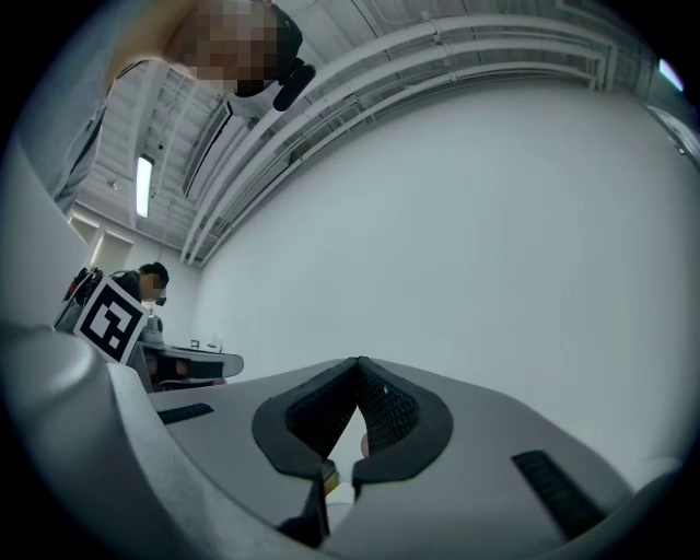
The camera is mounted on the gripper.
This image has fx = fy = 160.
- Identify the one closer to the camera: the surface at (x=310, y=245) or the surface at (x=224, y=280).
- Depth-wise, of the surface at (x=310, y=245) and the surface at (x=224, y=280), the nearer is the surface at (x=310, y=245).
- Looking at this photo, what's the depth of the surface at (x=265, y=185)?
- The camera is separated from the surface at (x=265, y=185) by 1.43 m.
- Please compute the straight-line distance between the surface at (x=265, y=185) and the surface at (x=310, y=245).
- Measured point to point, the surface at (x=265, y=185) and the surface at (x=310, y=245) are 1.19 m apart.
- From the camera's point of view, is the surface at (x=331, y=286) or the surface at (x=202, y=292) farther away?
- Seen from the camera, of the surface at (x=202, y=292) and the surface at (x=331, y=286) the further one is the surface at (x=202, y=292).
